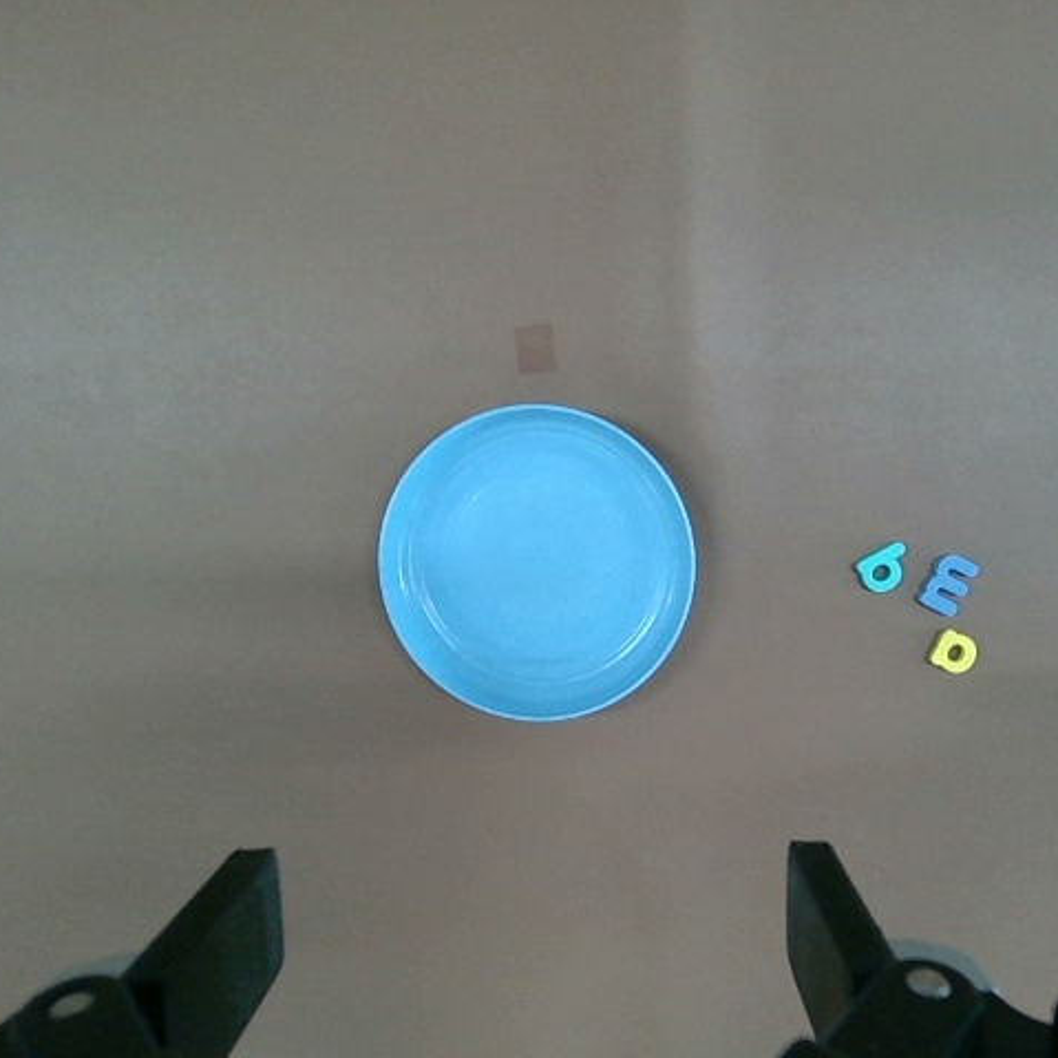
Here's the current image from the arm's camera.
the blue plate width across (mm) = 196
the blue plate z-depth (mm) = 547
